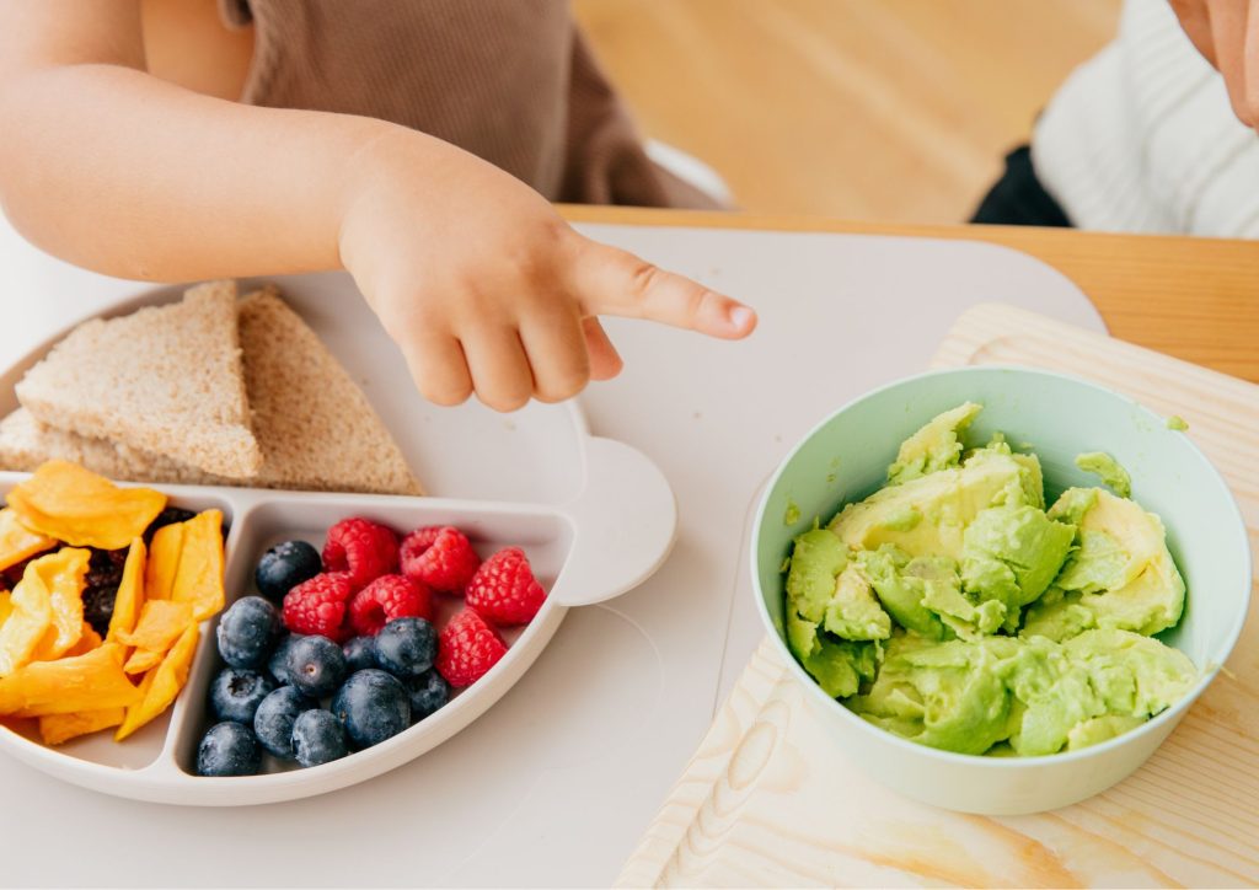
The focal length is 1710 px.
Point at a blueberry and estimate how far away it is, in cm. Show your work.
Pixel: (371, 708)
Edge pixels: (365, 670), (379, 743)
Size in pixels = √((379 − 365)² + (743 − 670)²) = 74 px
Actual size ≈ 1.8 cm
Depth = focal length × actual size ÷ size in pixels = 1710 × 1.8 ÷ 74 = 41.6 cm
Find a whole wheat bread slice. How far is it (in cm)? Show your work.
Pixel: (155, 384)
Edge pixels: (30, 371), (244, 391)
Size in pixels = √((244 − 30)² + (391 − 371)²) = 215 px
Actual size ≈ 6.2 cm
Depth = focal length × actual size ÷ size in pixels = 1710 × 6.2 ÷ 215 = 49.3 cm
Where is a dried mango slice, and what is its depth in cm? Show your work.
Pixel: (161, 684)
Edge pixels: (121, 740), (199, 627)
Size in pixels = √((199 − 121)² + (740 − 627)²) = 137 px
Actual size ≈ 3.5 cm
Depth = focal length × actual size ÷ size in pixels = 1710 × 3.5 ÷ 137 = 43.7 cm
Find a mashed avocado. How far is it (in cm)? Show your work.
Pixel: (990, 604)
Edge pixels: (789, 569), (1194, 668)
Size in pixels = √((1194 − 789)² + (668 − 569)²) = 417 px
Actual size ≈ 9.4 cm
Depth = focal length × actual size ÷ size in pixels = 1710 × 9.4 ÷ 417 = 38.5 cm
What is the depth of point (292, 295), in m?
0.53
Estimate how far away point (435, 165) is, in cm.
41.9
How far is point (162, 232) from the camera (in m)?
0.46
